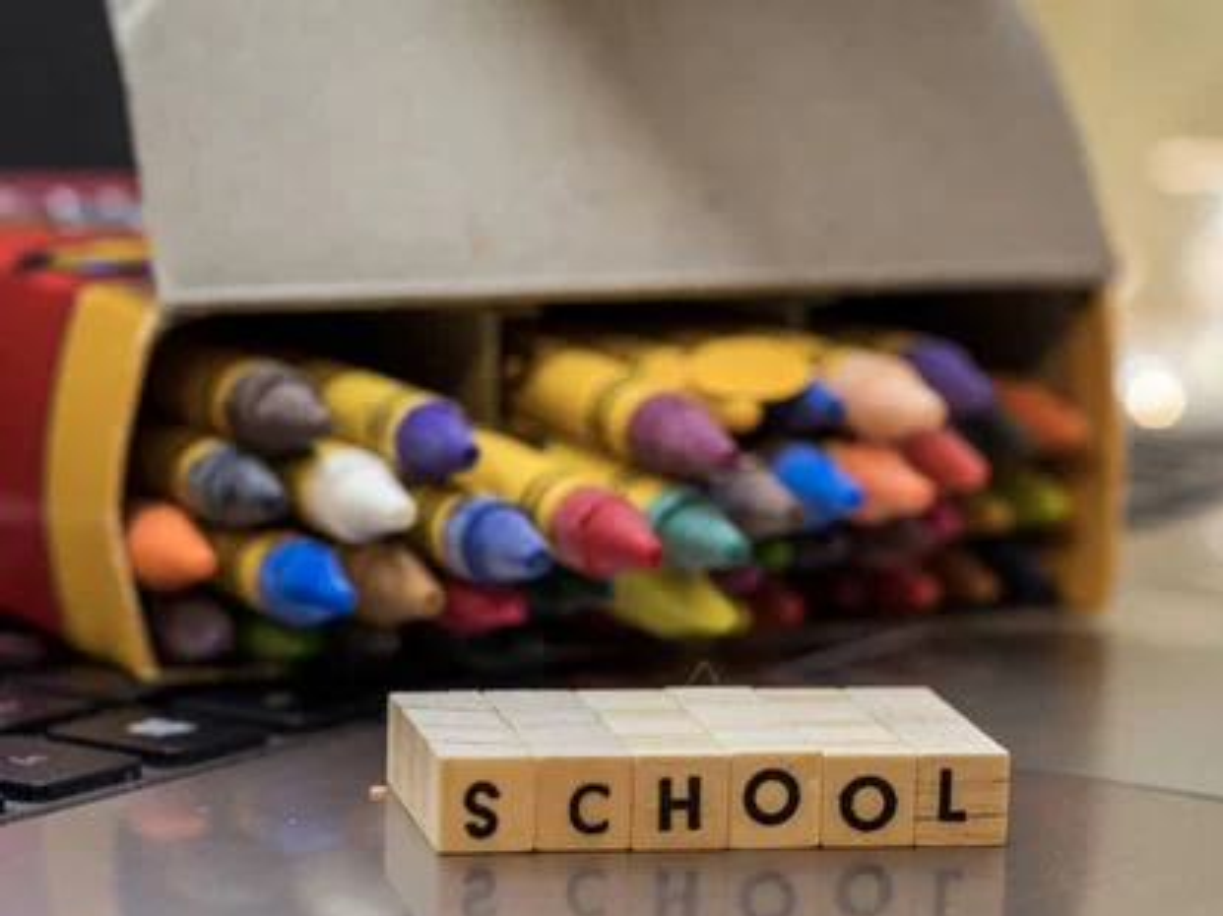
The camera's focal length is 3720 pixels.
Query: How much distance separates the camera from the yellow crayon at x=716, y=361 in inches?
Result: That's 13.9 in.
Query: For this photo, is the laptop keyboard at x=1221, y=468 or the crayon at x=618, y=412 closer to the camera?
Result: It's the crayon.
Query: Less than 10 in from the camera: is that where the laptop key at x=160, y=734 is? True or false?
Result: False.
Query: is the blue crayon at x=285, y=577 closer than 30 in to the camera
True or false?
Result: True.
Query: Looking at this photo, what's the depth of the point at x=896, y=93 in inches?
Result: The depth is 14.8 in.
Query: Distance between the laptop key at x=160, y=734 and the crayon at x=618, y=412 please
Give it in inches.
Result: Around 2.1 in.
Query: distance the blue crayon at x=285, y=577 and the laptop keyboard at x=1221, y=468
Give it in inches.
Result: ~9.8 in
